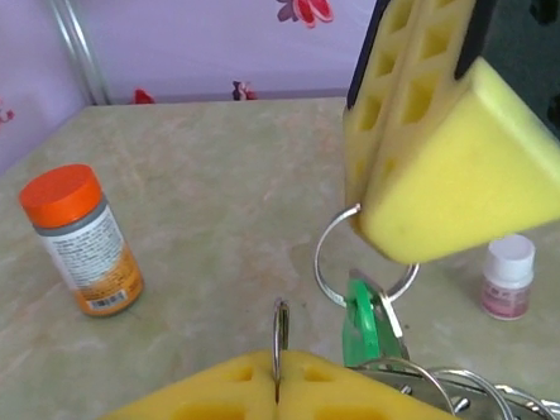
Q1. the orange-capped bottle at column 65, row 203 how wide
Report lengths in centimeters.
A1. Best guess: 5 cm.

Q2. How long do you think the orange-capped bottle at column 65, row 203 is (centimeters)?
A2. Somewhere around 11 cm.

